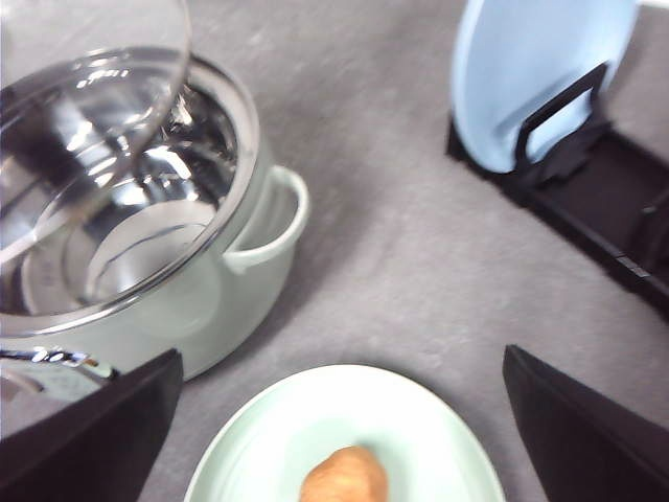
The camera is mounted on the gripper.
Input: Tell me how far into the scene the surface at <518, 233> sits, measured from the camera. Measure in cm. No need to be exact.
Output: 40 centimeters
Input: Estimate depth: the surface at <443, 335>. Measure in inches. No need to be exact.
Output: 14 inches
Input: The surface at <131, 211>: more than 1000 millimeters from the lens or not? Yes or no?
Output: no
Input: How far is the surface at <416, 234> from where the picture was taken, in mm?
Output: 414 millimeters
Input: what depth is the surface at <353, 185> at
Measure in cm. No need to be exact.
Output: 45 centimeters
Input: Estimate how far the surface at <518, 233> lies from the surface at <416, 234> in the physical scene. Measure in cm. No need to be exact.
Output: 9 centimeters
